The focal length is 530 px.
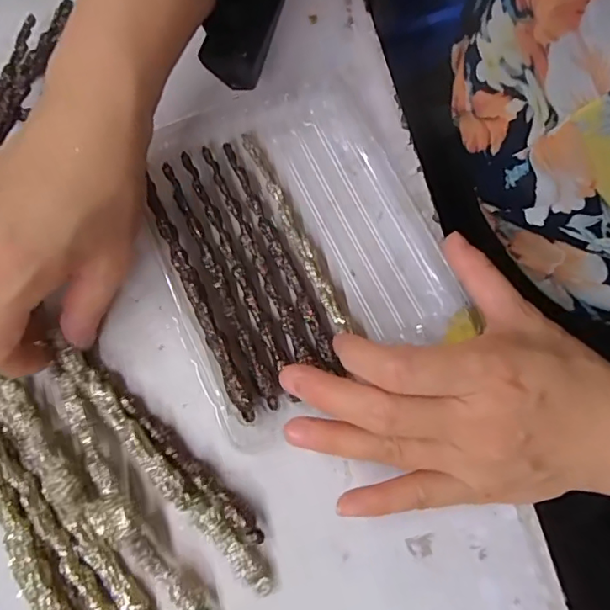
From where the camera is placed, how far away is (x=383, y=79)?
0.34 meters

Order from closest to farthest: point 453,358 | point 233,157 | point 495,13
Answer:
point 453,358 → point 495,13 → point 233,157

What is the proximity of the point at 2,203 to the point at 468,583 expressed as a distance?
0.899 ft

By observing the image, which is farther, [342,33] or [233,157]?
[342,33]

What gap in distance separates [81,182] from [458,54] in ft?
0.85

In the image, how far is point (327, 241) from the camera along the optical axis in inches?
12.18

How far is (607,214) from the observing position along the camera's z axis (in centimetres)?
23.7

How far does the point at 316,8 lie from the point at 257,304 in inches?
8.59

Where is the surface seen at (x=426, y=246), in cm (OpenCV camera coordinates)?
(7.0, -3.5, 30.9)

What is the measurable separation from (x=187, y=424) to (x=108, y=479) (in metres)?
0.04

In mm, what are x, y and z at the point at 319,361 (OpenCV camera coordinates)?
(7, 28, 280)

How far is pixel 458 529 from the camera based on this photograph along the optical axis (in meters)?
0.27

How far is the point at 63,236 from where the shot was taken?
0.22 meters

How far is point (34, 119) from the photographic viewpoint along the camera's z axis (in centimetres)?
23.3

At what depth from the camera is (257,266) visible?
0.29 meters

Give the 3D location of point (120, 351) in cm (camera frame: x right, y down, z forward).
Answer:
(-10.1, 2.4, 28.9)

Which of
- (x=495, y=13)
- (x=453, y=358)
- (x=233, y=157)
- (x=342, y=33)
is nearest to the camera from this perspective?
(x=453, y=358)

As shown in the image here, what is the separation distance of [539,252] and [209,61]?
0.776 feet

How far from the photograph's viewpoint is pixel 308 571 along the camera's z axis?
10.35 inches

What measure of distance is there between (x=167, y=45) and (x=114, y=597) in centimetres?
25.6

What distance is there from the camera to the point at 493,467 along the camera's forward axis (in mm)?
245

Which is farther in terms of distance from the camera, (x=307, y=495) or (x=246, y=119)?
(x=246, y=119)

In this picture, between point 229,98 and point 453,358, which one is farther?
point 229,98
